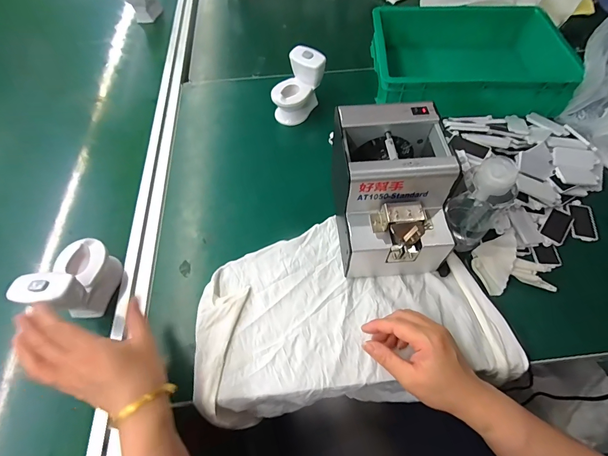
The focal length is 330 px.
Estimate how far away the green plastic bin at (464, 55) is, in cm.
63.9
